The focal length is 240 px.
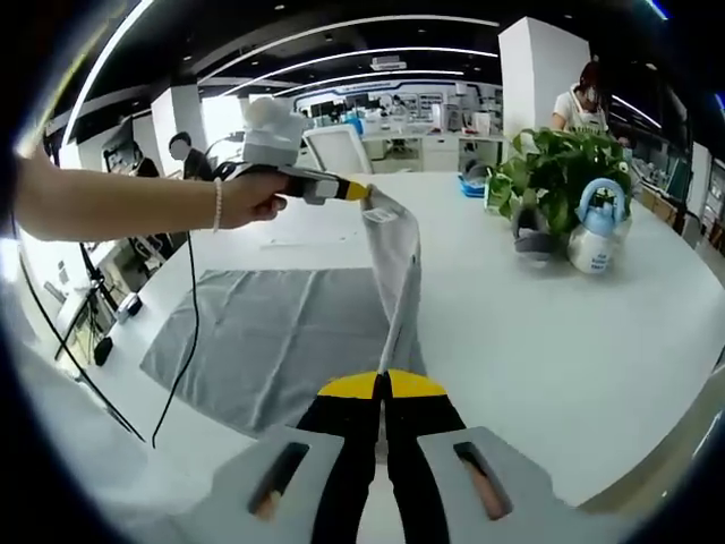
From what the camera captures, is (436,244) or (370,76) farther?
(370,76)

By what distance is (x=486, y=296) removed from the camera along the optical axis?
38.0cm

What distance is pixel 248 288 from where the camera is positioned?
1.504 feet

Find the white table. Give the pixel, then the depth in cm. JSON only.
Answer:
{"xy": [544, 328], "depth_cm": 30.3}

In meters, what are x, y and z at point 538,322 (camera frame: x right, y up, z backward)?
(0.264, -0.094, -0.314)

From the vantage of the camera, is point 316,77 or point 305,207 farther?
point 316,77

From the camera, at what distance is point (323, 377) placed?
0.287 m

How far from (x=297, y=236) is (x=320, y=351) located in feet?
1.270

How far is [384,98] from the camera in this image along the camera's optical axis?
5.352m

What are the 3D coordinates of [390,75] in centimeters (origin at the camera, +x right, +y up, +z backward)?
(42.7, 522.9, -510.7)

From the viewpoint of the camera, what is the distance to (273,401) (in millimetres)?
257

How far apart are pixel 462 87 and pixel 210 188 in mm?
7151

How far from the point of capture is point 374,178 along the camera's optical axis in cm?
101.0

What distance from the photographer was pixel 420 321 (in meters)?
0.355

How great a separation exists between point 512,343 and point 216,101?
637.7cm

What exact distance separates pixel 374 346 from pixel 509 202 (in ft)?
1.573

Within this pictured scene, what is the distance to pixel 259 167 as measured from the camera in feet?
0.753

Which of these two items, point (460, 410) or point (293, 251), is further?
point (293, 251)
